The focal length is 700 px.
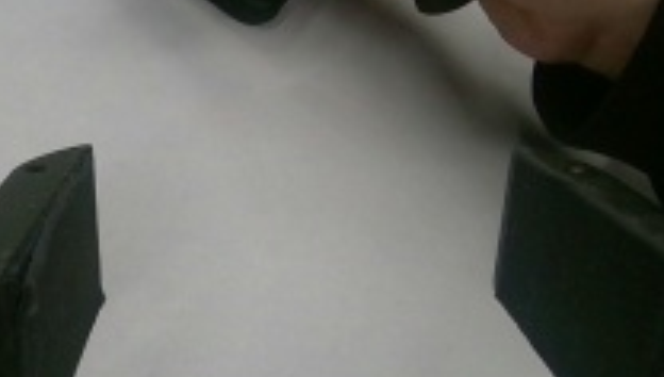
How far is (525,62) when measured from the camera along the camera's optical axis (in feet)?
1.059

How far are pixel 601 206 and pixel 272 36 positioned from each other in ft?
0.581

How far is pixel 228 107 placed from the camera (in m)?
0.222

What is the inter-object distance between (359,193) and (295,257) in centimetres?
3.8

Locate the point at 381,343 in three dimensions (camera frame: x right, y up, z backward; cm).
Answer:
(1.4, -4.5, -20.6)

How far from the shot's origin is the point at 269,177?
8.50 inches

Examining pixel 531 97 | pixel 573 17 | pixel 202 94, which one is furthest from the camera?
pixel 531 97

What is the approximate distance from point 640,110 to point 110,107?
0.579 feet

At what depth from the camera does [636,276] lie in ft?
0.275

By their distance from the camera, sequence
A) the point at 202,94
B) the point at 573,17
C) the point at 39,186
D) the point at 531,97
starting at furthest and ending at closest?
the point at 531,97
the point at 573,17
the point at 202,94
the point at 39,186

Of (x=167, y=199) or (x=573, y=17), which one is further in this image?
(x=573, y=17)

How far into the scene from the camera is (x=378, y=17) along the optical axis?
0.285m

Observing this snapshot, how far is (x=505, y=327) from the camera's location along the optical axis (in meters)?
0.234

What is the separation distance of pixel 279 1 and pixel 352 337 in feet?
0.397

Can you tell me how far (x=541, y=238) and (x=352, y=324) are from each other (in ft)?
0.359

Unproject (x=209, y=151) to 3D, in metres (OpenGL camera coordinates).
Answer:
(-0.038, 0.011, -0.209)

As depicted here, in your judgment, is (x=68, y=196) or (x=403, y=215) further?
(x=403, y=215)

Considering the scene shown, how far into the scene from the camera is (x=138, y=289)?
0.175 m

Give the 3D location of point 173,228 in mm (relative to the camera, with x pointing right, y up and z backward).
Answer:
(-44, -11, -189)

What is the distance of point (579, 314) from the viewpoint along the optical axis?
0.094 m

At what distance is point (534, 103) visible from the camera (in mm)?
281

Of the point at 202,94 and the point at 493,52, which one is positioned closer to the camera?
the point at 202,94

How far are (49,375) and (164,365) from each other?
9.5 cm
